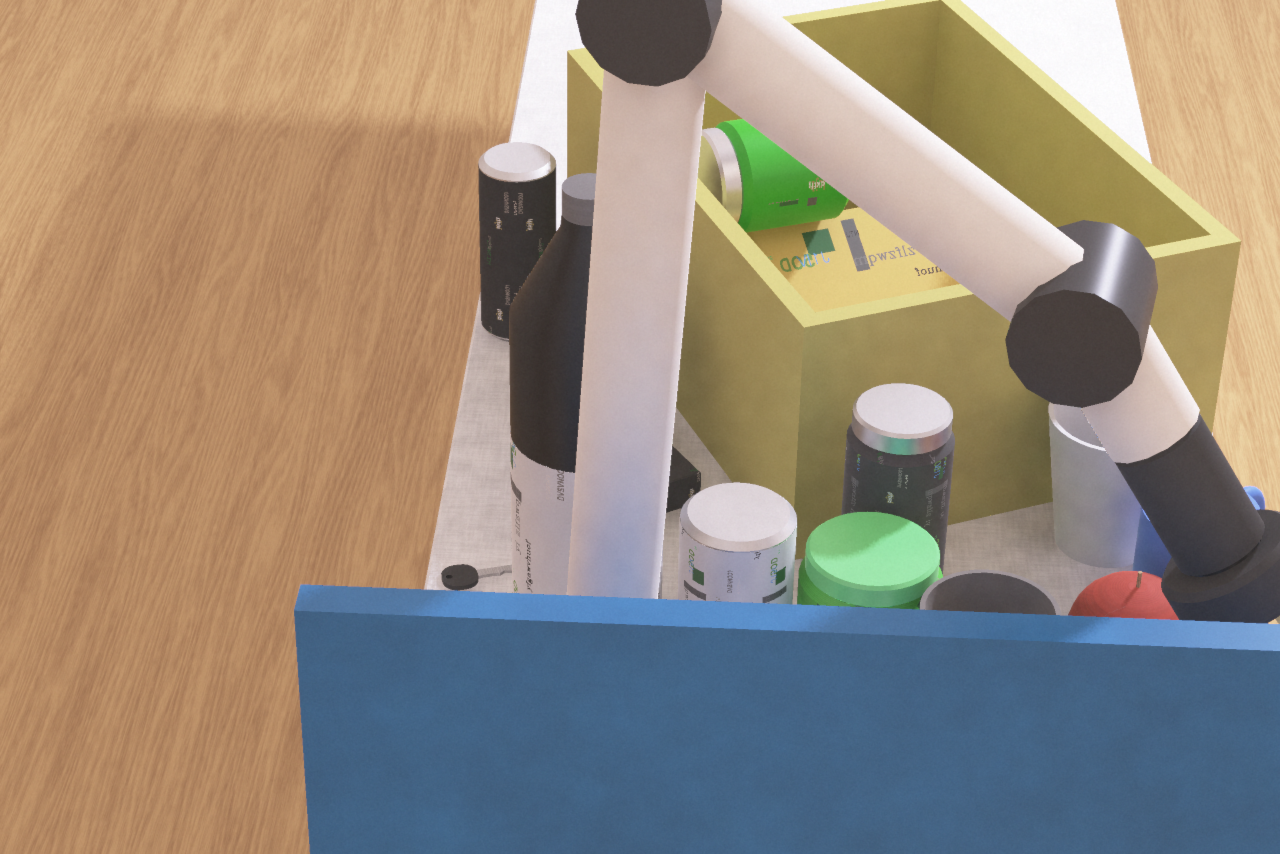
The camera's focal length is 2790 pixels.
Would the can near (x=512, y=224) be more than 80 centimeters from the camera in this shot? Write 1 for yes and 0 for no.
1

Would pixel (x=453, y=573) be more than 71 centimeters from the camera in this shot? Write 1 for yes and 0 for no.
1

Would the key near (x=469, y=575) be more than 250 centimeters from the camera in this shot? Write 1 for yes and 0 for no.
0

Would pixel (x=455, y=135) be more than 900 centimeters from the camera in this shot? Write 1 for yes and 0 for no.
0

Would pixel (x=578, y=551) be more than 200 centimeters from the camera in this shot? Write 1 for yes and 0 for no.
0

Would pixel (x=372, y=574) be more than 190 centimeters from the camera in this shot? Write 1 for yes and 0 for no.
1

Depth reading at pixel (x=516, y=147)?
191 centimeters.

